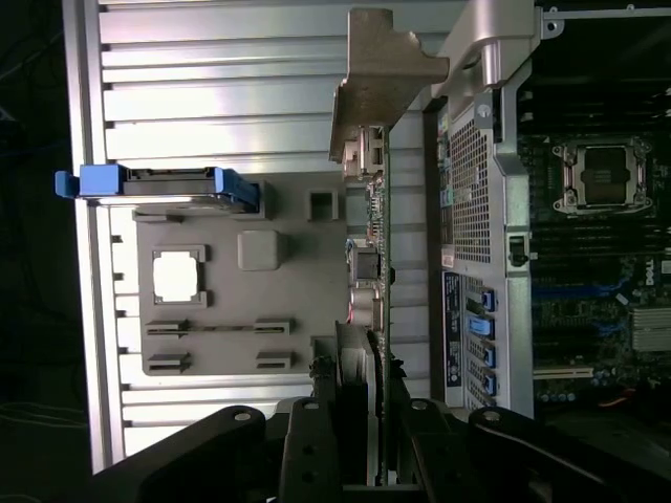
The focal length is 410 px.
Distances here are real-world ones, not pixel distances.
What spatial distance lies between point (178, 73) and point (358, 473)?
434mm

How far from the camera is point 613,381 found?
16.57 inches

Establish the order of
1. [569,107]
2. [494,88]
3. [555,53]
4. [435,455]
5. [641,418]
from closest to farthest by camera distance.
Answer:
1. [435,455]
2. [494,88]
3. [555,53]
4. [641,418]
5. [569,107]

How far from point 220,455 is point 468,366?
0.338 metres

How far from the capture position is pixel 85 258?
43.3cm

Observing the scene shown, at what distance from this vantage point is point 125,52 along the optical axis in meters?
0.429

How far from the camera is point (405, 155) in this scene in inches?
16.88

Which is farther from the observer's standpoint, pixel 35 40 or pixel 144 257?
pixel 35 40

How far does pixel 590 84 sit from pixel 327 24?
272 millimetres

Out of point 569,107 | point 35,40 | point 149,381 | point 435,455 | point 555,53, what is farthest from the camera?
point 35,40

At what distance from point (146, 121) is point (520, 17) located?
0.362 m

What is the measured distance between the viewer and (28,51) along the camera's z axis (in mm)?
1258

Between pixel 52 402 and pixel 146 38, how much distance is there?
131.1 centimetres

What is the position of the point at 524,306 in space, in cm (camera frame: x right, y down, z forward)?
(12.5, 3.3, 27.0)

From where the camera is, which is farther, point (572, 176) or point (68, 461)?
point (68, 461)

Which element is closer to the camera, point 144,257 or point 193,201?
point 193,201

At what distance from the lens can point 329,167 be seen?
43.0 centimetres

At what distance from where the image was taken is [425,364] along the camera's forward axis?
0.436 m

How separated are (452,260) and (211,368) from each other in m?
0.269

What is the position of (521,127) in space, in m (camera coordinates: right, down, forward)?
(0.186, -0.129, 0.408)

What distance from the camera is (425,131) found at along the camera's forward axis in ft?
1.356

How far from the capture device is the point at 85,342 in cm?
43.8

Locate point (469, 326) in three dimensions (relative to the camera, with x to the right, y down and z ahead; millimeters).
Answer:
(103, 54, 316)
